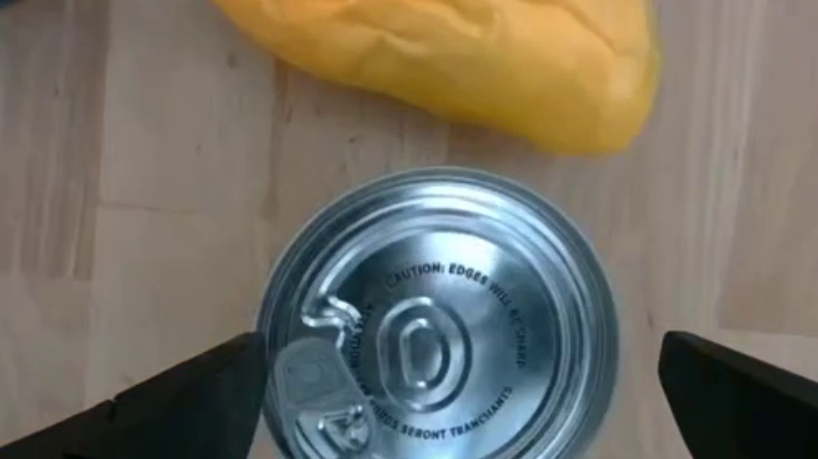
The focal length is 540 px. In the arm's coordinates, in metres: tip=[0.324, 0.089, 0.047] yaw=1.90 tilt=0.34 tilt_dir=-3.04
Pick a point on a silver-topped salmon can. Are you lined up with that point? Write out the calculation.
Silver-topped salmon can: pixel (438, 352)
Going straight down, the gripper lands at: (450, 340)
Error right in the picture ~ -0.003 m
Error up in the picture ~ -0.003 m
Picture right, in the arm's axes = (cos(yaw), sin(yaw)) = (cos(1.90), sin(1.90)) = (-0.323, 0.946)
Picture up, in the arm's axes = (-sin(yaw), cos(yaw)) = (-0.946, -0.323)
Move = error right * picture right + error up * picture up = -0.003 * (-0.323, 0.946) + (-0.003) * (-0.946, -0.323) = (0.004, -0.002) m
New position = tip + move = (0.324, 0.089) + (0.004, -0.002) = (0.328, 0.087) m
Length of the move = sqrt(0.004**2 + (-0.002)**2) = 0.004 m
Lined up (within 0.02 m)? 0.004 < 0.02, so yes
